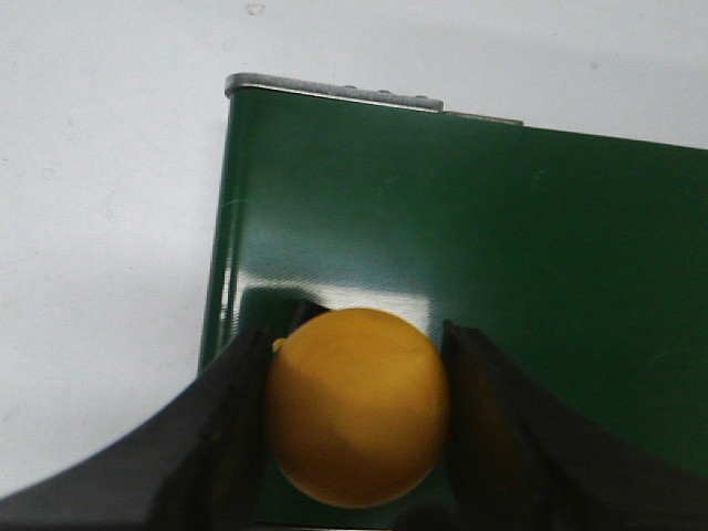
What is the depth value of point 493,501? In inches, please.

About 3.5 in.

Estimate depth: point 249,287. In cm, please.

It's about 19.1 cm away.

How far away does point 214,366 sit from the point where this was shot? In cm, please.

10.0 cm.

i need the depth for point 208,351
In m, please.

Its depth is about 0.189 m.

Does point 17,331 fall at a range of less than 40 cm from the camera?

yes

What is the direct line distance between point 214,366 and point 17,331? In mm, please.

It's about 191 mm.

